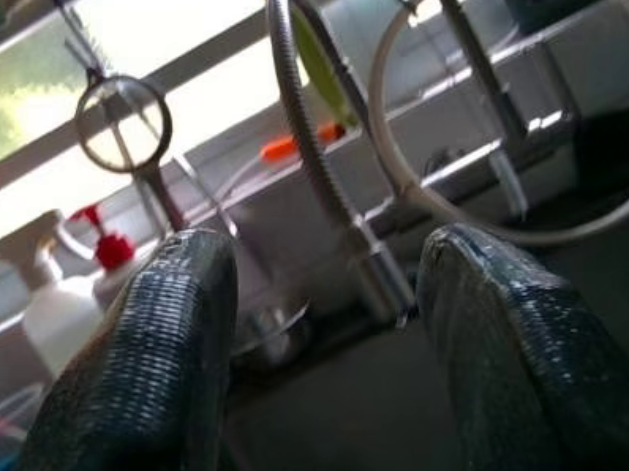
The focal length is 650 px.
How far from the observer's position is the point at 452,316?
0.093m

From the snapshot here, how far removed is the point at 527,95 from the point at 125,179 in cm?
34.4

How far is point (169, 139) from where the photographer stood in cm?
53.7

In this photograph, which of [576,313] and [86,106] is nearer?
[576,313]

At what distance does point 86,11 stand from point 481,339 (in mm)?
569

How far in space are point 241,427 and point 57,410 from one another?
0.492 metres

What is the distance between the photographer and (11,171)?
0.577 meters

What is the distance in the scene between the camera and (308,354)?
1.734 feet

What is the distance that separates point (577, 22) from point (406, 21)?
5.95 inches

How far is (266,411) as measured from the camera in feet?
1.739

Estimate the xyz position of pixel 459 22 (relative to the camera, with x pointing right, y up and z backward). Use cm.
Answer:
(11.1, 16.3, -48.5)

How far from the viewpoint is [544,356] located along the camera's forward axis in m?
0.065

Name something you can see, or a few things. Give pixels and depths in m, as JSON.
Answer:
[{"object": "faucet", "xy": [288, 67], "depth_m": 0.342}]

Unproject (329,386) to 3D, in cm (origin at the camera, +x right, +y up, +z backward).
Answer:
(1.2, -12.3, -52.7)

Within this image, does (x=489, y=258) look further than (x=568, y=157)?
No

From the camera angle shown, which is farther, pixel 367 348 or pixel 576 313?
pixel 367 348

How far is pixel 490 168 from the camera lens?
49.2 centimetres

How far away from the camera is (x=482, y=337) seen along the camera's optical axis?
0.262 feet
